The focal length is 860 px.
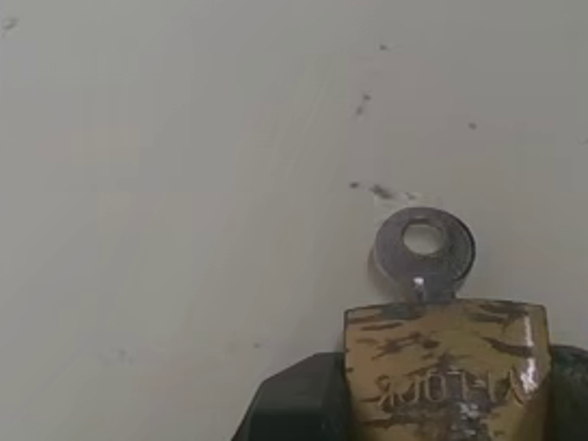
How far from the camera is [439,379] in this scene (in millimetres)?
90

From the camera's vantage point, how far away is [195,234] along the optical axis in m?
0.118

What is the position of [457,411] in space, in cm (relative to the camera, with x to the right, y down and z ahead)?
(1.7, 2.0, 8.8)

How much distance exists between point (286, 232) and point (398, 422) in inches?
1.45

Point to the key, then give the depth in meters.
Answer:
[422,249], 0.111 meters

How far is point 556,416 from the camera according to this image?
87 mm

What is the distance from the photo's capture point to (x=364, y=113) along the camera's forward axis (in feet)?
0.415

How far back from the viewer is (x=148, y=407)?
0.105 m

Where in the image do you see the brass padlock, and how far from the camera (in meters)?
(446, 392), 0.089 meters

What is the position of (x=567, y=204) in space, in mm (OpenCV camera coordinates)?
(37, -2, 114)

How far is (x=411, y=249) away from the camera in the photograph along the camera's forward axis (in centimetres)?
11.0

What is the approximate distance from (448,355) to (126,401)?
1.61 inches

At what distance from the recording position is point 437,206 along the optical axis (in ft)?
0.384

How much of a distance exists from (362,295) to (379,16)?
0.159ft

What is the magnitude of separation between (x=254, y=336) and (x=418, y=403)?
0.092 ft

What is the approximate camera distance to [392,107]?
4.99 inches

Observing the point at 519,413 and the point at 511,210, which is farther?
the point at 511,210

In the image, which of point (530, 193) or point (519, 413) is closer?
point (519, 413)
